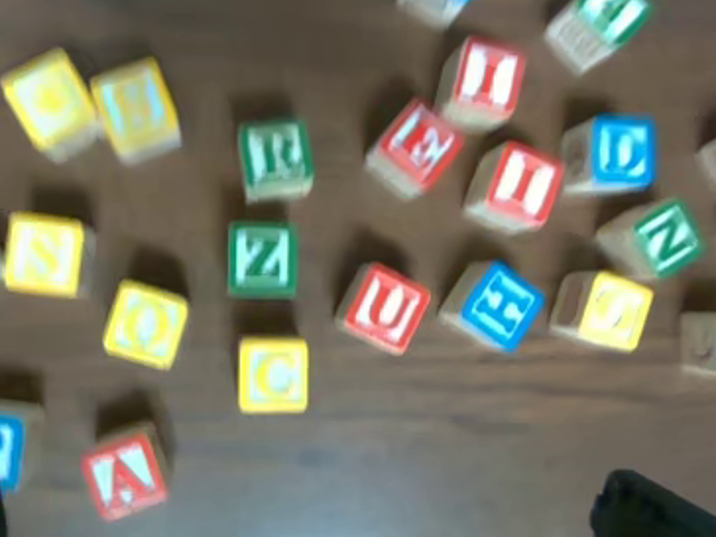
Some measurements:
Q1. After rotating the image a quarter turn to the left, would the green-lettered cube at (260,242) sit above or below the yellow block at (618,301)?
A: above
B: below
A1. B

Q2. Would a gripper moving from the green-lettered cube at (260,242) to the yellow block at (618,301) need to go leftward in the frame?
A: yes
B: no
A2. B

